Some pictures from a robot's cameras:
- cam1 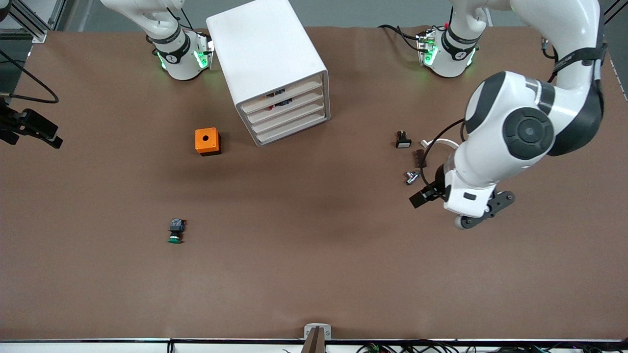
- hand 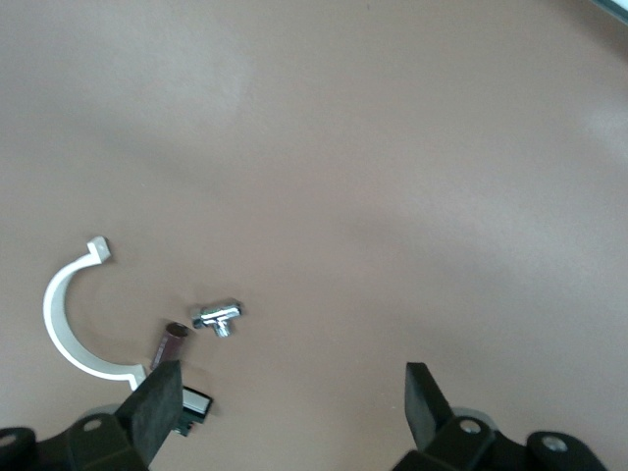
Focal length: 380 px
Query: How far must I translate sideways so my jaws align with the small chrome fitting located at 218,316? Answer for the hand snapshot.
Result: It's 110 mm to the left.
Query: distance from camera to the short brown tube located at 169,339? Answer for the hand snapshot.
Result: I'd say 461 mm.
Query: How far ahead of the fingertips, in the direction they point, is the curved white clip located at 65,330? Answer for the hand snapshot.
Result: Around 310 mm forward.
